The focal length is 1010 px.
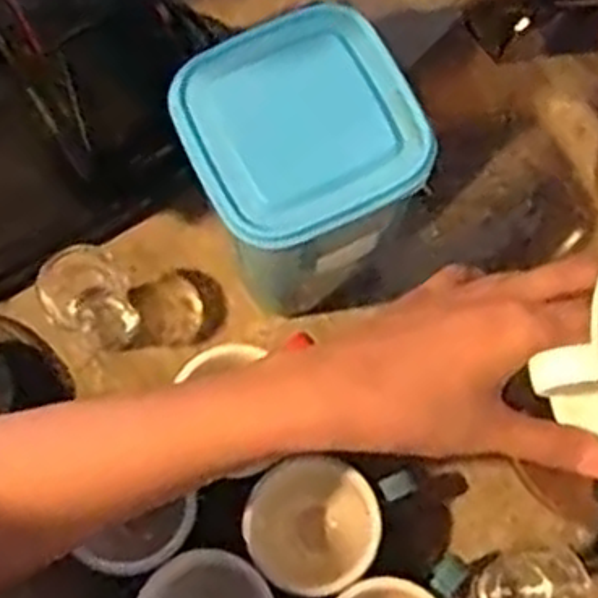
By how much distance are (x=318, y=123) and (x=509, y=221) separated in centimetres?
18.9

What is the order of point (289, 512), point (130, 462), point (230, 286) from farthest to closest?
point (230, 286) > point (289, 512) > point (130, 462)

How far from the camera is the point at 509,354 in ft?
1.37

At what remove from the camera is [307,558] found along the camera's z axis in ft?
1.68

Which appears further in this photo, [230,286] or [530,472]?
[230,286]

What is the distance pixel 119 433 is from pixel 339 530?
0.16m

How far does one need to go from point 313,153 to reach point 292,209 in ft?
0.09

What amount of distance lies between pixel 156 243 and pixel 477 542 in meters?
0.24

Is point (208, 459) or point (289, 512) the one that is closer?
point (208, 459)

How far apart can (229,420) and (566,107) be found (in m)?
0.32

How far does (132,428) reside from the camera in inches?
16.13

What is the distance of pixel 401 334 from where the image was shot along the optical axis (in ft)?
1.40

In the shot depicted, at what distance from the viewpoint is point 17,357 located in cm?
57.0

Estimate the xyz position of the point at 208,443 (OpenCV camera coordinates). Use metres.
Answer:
(-0.036, 0.057, 0.408)

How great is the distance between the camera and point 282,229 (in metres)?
0.42

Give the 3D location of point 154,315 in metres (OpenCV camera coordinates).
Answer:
(-0.080, 0.008, 0.566)

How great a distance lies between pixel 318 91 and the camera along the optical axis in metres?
0.44

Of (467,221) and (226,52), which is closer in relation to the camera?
(226,52)

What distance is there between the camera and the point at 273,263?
554mm

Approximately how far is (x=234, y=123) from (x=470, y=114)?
0.21 meters

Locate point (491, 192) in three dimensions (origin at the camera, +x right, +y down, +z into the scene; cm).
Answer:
(11.2, -6.2, 58.0)

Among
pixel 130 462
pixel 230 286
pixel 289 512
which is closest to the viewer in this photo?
pixel 130 462

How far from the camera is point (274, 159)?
43.0 cm
